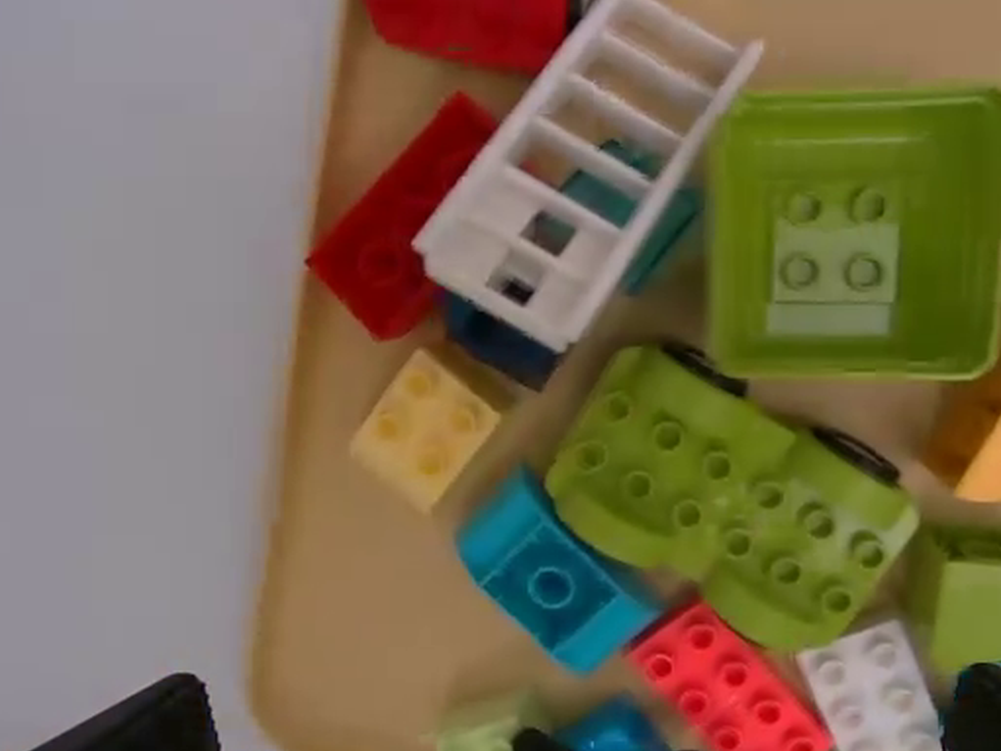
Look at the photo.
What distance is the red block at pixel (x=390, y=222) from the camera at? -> 20.9cm
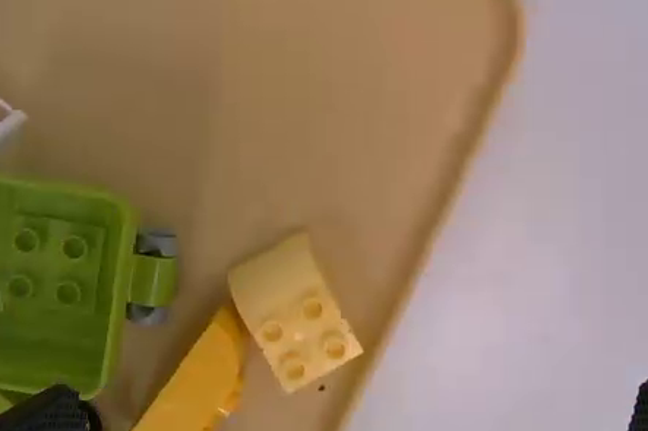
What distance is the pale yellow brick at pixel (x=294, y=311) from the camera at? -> 20.3cm
